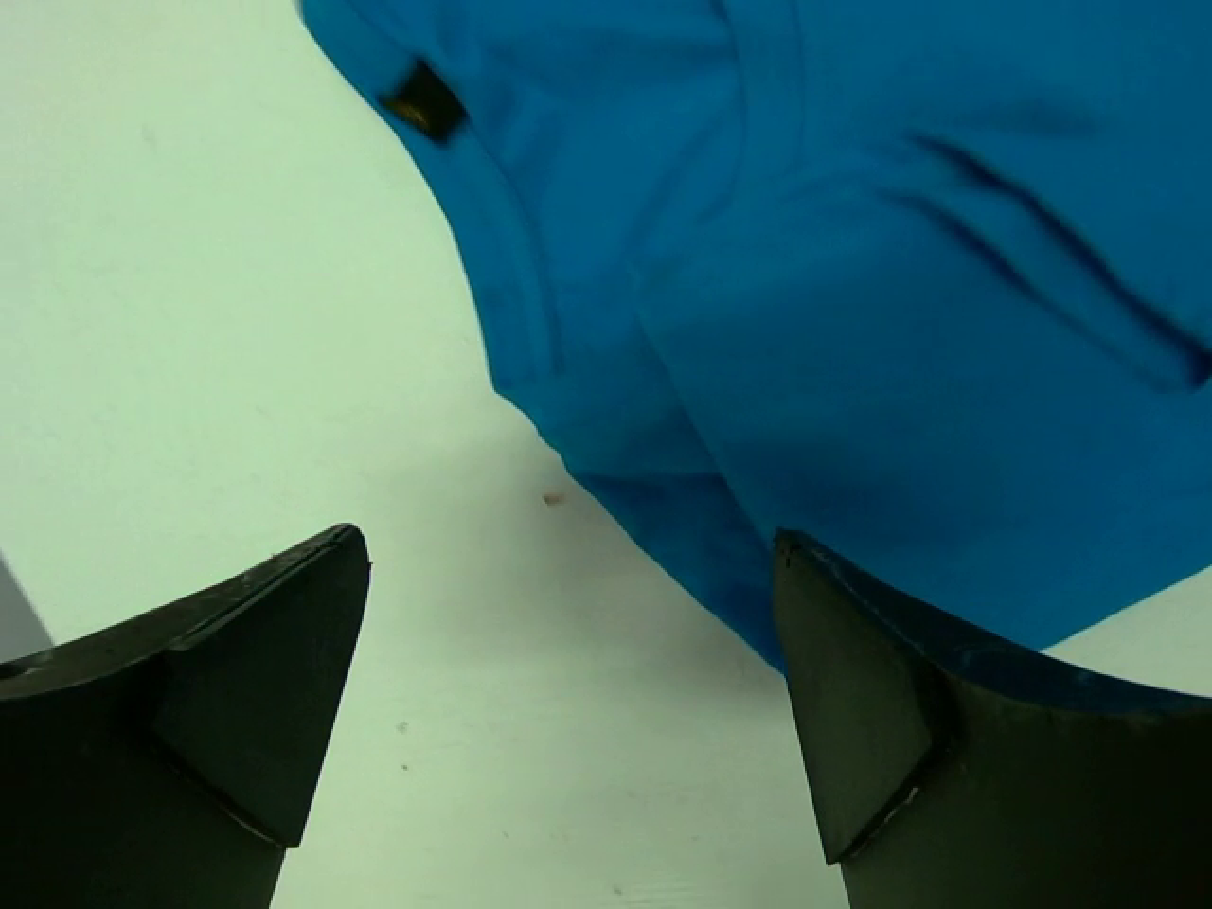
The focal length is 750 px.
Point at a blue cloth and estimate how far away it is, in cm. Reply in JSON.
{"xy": [843, 273], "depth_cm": 18.7}
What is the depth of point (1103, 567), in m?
0.195
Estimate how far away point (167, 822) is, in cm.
8.2
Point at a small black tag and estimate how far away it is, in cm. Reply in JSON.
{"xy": [423, 103], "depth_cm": 18.3}
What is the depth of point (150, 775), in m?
0.078
